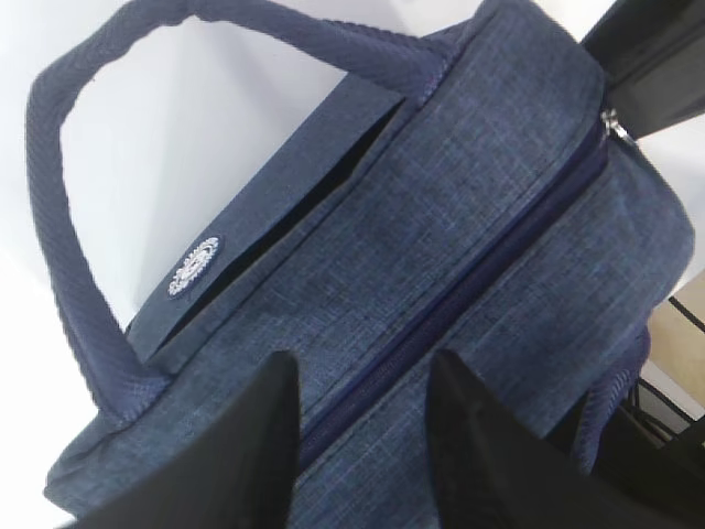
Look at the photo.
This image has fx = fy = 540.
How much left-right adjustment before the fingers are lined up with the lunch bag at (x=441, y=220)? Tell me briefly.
2.3 centimeters right.
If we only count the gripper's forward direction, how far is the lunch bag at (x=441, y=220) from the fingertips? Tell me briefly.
About 5.2 centimeters along the axis.
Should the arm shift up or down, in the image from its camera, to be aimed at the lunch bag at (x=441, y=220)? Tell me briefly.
The gripper should go up.
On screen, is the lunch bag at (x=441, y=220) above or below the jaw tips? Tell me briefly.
The lunch bag at (x=441, y=220) appears above the jaw tips in the photo.
